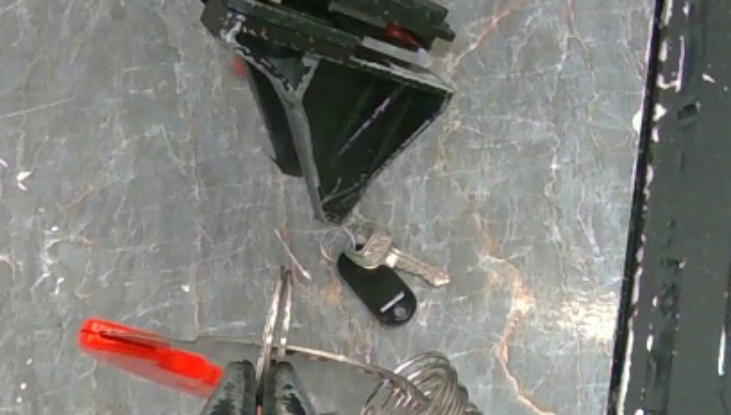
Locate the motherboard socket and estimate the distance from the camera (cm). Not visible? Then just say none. none
keys visible? Yes
